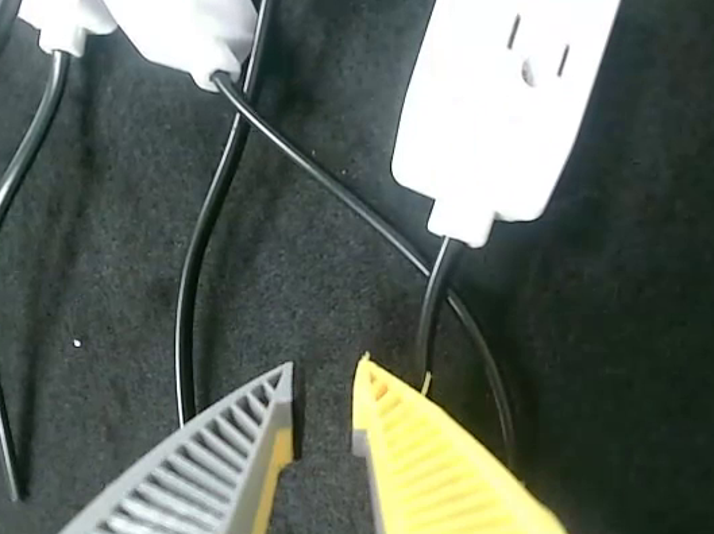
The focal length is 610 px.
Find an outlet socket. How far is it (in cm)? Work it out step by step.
Pixel: (506, 92)
Endpoints: (414, 68), (580, 122)
Apparent span = √((580 − 414)² + (122 − 68)²) = 175 px
Actual span ≈ 3.4 cm
Distance = focal length × actual span / apparent span = 610 × 3.4 / 175 = 11.9 cm
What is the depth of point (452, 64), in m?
0.121
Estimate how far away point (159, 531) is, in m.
0.084
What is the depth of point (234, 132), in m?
0.152
